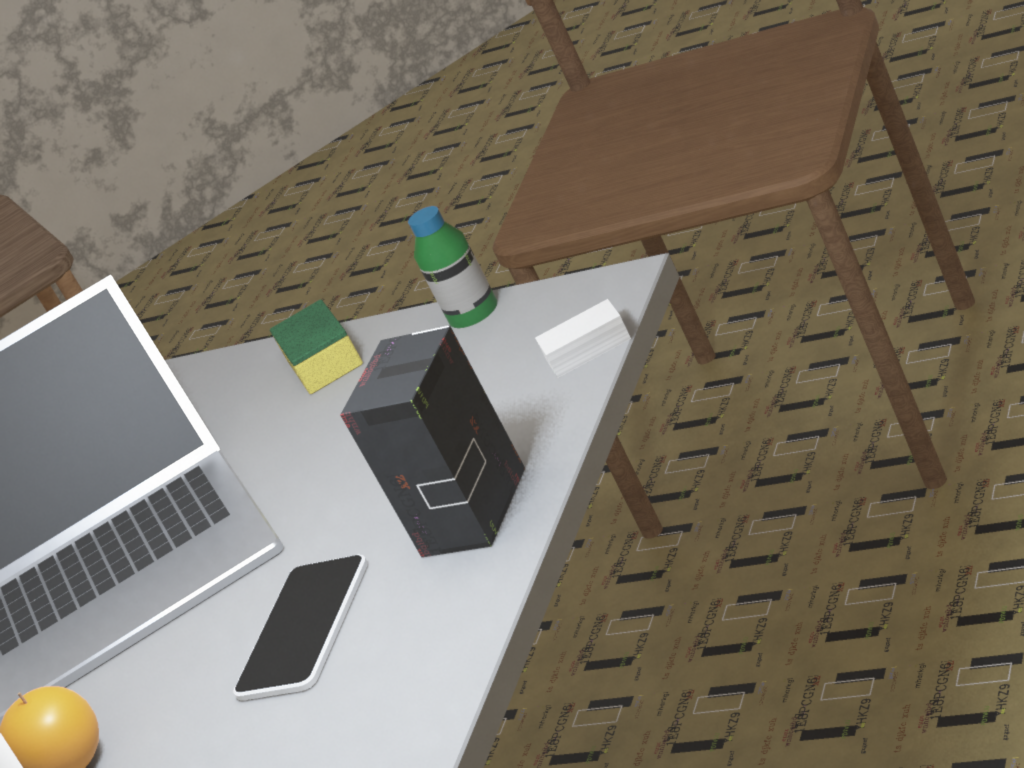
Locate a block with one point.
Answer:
(583, 338)

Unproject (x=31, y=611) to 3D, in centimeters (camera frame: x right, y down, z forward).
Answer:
(-41.6, 19.7, 193.6)

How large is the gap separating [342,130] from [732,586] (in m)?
1.97

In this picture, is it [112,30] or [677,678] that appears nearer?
[677,678]

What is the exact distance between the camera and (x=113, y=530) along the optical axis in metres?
1.99

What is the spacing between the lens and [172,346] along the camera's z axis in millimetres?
3968

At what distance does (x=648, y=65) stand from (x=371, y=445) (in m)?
1.33

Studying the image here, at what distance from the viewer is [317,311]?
211.4 centimetres

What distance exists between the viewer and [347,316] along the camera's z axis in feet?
12.37

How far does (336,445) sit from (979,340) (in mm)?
1231

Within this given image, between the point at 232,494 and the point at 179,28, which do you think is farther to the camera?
the point at 179,28

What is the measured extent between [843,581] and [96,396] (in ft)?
3.30

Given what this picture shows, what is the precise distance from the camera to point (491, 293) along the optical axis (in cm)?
205.5

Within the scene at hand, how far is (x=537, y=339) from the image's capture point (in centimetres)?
192.2

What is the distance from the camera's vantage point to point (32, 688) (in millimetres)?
1831

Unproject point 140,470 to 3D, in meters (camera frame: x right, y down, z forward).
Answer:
(-0.337, 0.078, 2.027)

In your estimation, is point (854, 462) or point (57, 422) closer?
point (57, 422)

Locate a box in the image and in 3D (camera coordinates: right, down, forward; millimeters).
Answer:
(434, 442), at (-58, 44, 1687)

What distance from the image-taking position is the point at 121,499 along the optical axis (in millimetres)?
2022
